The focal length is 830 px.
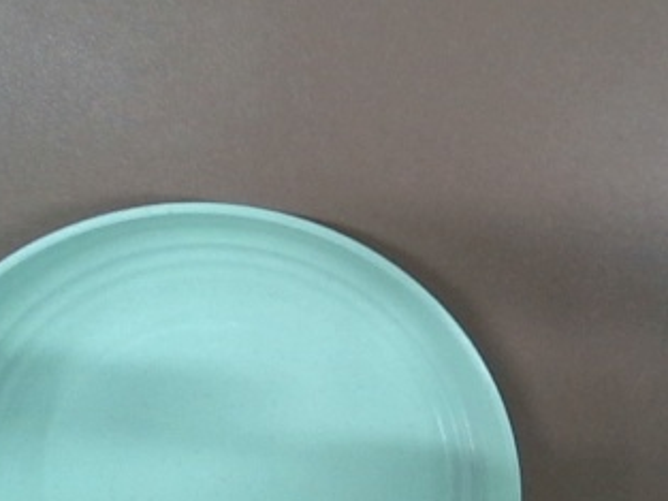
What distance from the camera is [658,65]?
27.1 cm

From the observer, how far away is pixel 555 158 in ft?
0.90

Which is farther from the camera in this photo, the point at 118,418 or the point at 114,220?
the point at 118,418

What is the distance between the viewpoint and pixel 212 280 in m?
0.27

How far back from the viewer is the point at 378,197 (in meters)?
0.28

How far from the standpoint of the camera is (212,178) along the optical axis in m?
0.28

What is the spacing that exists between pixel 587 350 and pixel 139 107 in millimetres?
169

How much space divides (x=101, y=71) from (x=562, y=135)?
149 mm

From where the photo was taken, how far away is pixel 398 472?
27.9cm

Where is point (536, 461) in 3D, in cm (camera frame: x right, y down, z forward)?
(7.2, 7.6, 28.5)

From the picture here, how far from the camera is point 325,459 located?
279mm

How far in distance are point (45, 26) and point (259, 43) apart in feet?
0.21

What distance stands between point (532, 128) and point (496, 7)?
4.0cm

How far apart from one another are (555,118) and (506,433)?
0.346ft

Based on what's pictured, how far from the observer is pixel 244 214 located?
24.8 cm

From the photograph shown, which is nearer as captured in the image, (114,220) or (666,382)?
(114,220)

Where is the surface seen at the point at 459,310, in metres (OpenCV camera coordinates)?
(0.043, 0.021, 0.279)

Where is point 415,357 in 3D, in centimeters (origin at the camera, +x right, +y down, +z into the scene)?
(2.7, 3.5, 27.1)

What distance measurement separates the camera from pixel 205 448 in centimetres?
28.0

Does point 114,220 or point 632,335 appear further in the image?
point 632,335

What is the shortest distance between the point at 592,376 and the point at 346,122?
12.2 centimetres
